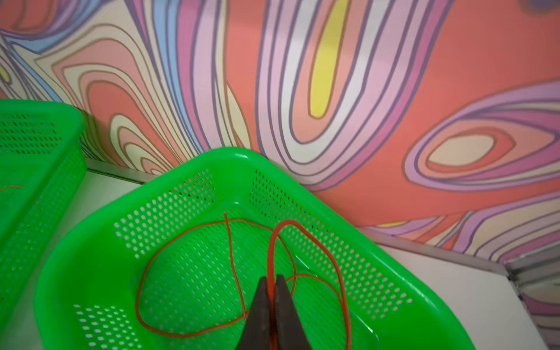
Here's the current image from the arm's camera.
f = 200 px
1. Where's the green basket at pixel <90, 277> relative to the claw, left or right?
Left
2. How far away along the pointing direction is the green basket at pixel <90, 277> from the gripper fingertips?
7.6 cm
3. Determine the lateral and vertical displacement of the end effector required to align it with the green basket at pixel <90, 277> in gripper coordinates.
18.3 cm left, then 9.4 cm down
